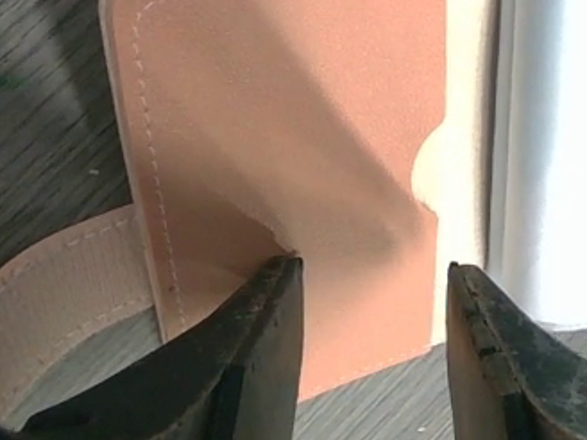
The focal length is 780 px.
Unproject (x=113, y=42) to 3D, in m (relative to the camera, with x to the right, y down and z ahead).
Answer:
(-0.025, -0.026, 0.113)

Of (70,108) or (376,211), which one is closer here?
(70,108)

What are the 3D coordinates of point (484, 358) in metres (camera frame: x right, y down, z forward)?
(0.023, 0.017, 0.092)

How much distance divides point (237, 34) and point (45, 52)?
2.8cm

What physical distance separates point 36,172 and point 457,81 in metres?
0.076

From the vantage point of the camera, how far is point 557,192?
0.156m

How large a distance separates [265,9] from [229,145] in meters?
0.023

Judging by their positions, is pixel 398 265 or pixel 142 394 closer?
pixel 142 394

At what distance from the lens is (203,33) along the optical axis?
11.8 centimetres

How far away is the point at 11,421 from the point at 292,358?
50mm

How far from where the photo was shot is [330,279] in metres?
0.155

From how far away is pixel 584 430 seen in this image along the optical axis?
0.065 meters

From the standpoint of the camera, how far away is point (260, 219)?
0.140 metres

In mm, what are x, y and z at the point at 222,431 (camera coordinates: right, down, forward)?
(-7, 21, 80)

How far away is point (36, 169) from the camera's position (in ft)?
0.395

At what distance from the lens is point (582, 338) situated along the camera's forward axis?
0.761 ft

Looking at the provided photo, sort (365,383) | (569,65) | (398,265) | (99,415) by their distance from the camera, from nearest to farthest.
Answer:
(99,415), (569,65), (398,265), (365,383)

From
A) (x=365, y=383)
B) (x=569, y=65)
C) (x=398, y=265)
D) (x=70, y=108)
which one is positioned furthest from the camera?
(x=365, y=383)

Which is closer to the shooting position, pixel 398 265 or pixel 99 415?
pixel 99 415

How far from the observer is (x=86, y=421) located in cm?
7.7

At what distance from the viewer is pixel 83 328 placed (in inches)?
5.40

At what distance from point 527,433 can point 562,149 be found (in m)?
0.095
